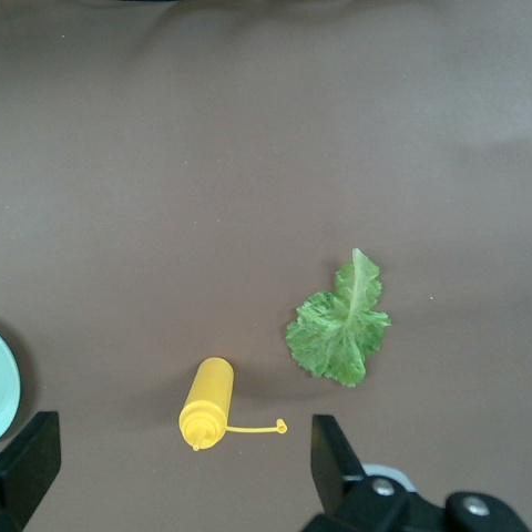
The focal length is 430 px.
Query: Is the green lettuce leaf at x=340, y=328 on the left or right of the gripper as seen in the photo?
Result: right
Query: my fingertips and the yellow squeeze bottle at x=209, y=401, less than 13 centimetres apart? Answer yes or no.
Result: no
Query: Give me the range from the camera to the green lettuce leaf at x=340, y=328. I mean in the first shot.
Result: 52.1 centimetres
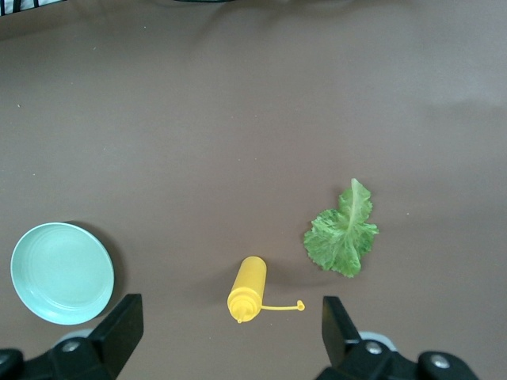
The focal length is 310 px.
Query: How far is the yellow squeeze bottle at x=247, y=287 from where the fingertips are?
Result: 27.3 centimetres
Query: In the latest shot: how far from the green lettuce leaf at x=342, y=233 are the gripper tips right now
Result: 39.1 centimetres
